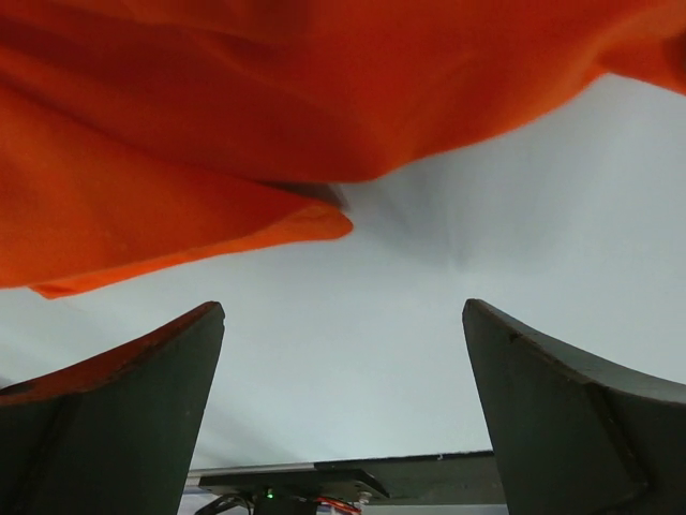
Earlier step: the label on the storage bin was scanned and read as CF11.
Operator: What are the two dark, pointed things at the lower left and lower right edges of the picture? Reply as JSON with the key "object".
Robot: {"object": "gripper fingers"}
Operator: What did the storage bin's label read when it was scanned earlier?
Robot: The storage bin's label read CF11.
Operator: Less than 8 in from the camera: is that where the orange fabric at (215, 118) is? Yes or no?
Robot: yes
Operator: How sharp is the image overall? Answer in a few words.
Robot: Slightly soft and grainy
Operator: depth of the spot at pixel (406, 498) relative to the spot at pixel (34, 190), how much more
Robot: Roughly 10.7 in.
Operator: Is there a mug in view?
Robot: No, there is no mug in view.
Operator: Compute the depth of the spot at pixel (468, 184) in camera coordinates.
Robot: Approximately 5.2 in.
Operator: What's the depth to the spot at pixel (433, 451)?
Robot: Close to 12.3 in.
